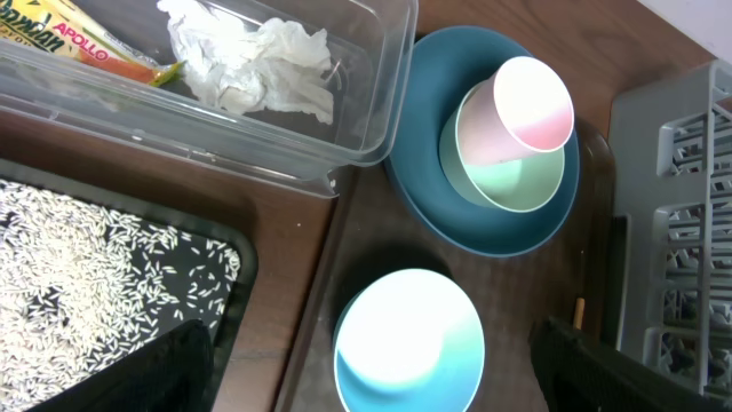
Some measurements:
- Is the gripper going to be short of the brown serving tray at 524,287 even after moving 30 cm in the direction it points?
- No.
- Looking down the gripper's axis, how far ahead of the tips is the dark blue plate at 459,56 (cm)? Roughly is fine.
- 30 cm.
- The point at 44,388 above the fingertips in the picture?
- No.
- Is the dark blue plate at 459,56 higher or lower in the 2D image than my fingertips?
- Higher.
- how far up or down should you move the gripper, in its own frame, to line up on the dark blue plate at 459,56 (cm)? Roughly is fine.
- Up by 5 cm.
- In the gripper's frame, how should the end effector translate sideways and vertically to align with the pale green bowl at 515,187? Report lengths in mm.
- Right by 137 mm; down by 64 mm.
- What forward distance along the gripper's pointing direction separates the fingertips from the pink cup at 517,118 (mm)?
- 239 mm.
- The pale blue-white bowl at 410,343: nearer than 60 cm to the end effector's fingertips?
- Yes.
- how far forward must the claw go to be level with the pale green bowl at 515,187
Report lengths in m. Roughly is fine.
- 0.25 m.
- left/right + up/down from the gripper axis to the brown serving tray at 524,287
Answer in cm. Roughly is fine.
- Right by 15 cm; down by 16 cm.
